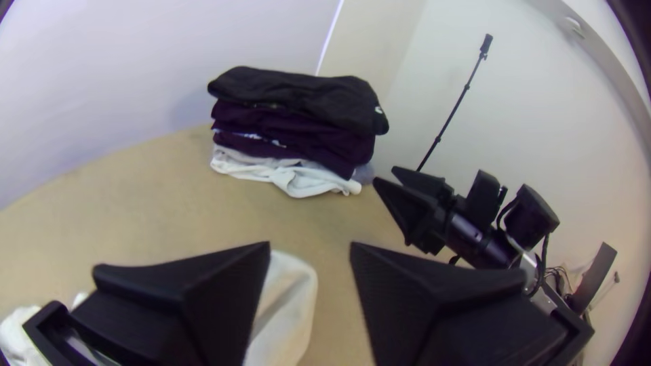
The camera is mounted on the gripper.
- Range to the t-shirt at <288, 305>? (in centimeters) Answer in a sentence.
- The range from the camera to the t-shirt at <288, 305> is 27.8 centimeters.
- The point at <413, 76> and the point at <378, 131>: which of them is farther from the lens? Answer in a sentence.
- Of the two, the point at <413, 76> and the point at <378, 131>, the farther is the point at <413, 76>.
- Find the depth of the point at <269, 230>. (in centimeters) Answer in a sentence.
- In this image, the depth of the point at <269, 230> is roughly 36.3 centimeters.
